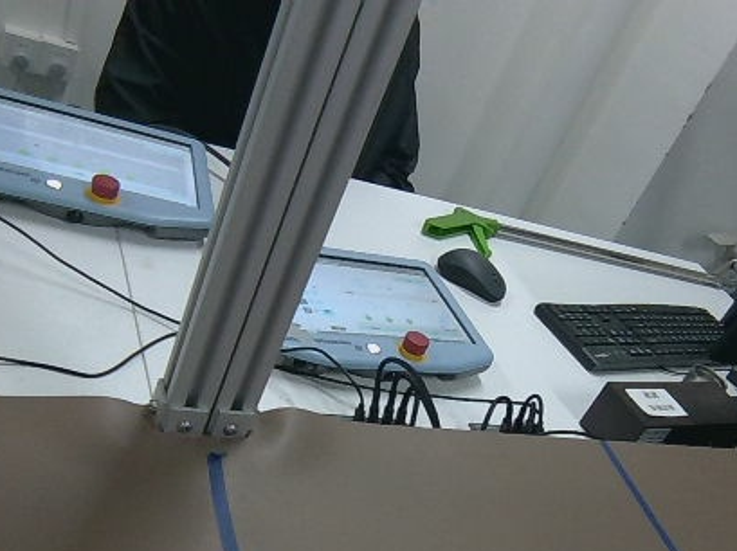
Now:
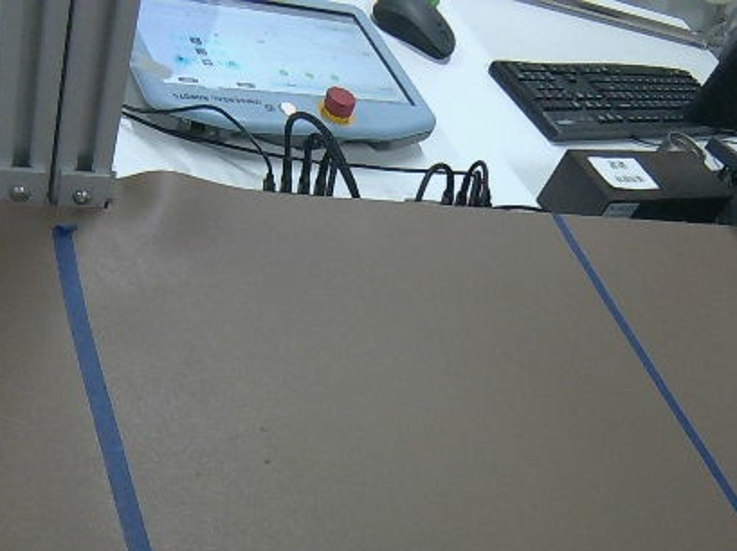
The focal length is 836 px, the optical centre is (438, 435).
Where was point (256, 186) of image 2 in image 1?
[349, 413]
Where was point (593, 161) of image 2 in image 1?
[630, 392]
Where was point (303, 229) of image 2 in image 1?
[400, 455]
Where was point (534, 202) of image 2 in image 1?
[578, 426]
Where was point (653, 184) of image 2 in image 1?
[682, 412]
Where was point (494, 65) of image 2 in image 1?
[539, 307]
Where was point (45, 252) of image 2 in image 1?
[201, 475]
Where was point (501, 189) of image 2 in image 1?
[550, 415]
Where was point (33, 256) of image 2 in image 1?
[192, 477]
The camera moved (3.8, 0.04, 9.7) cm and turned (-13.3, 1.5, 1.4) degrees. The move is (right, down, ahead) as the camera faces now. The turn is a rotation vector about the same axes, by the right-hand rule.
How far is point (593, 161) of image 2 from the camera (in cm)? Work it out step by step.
Same point in image 1: (630, 392)
Lens distortion: small
With the camera's turn undone = (630, 392) rotated by (13.3, -1.5, -1.4) degrees = (611, 188)
Parallax in y = 188 - 161 = 27 px
Pixels from centre = 188 - 435 = -247 px
Depth = (focal length * move down - pixels from centre * move ahead) / parallax = (836 * 0.04 - (-247) * 9.7) / 27 = (33.44 - (-2395.9)) / 27 = 2429.34 / 27 = 90.0 cm
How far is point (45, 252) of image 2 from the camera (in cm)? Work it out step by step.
Same point in image 1: (201, 475)
Lens distortion: small
With the camera's turn undone = (201, 475) rotated by (13.3, -1.5, -1.4) degrees = (172, 285)
Parallax in x = 172 - 45 = 127 px
Pixels from centre = 172 - 438 = -266 px
Depth = (focal length * move right - pixels from centre * move ahead) / parallax = (836 * 3.8 - (-266) * 9.7) / 127 = (3176.8 - (-2580.2)) / 127 = 5757 / 127 = 45.3 cm
